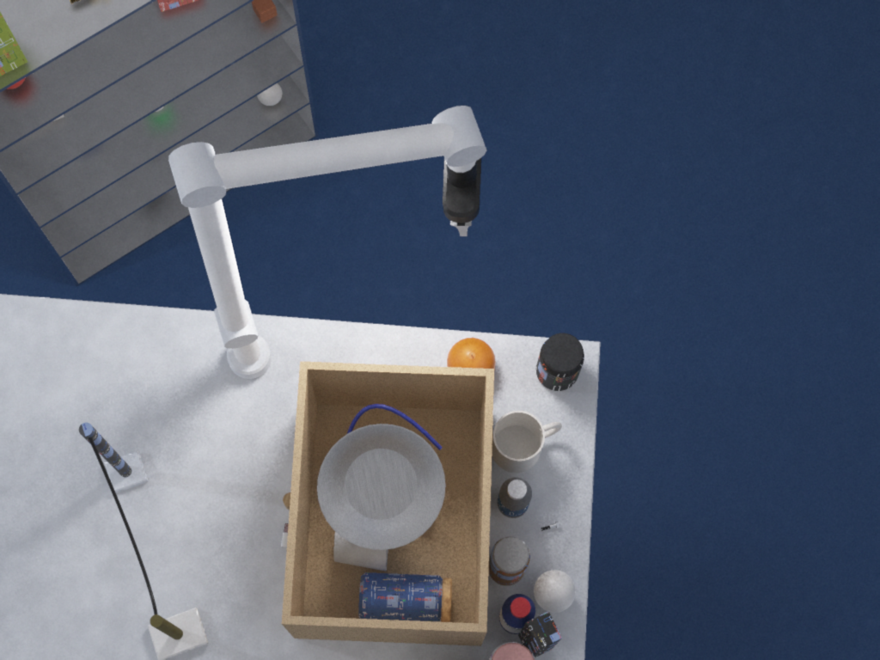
[request] The plate — how wide is it in reality? [centimeters] Roughly is fine. Don't use digits.
[reply] Twenty centimetres.
[request] What's the jar located at <509, 560>'s width? [centimeters] Roughly is fine. Don't use digits.
[reply] Six centimetres.
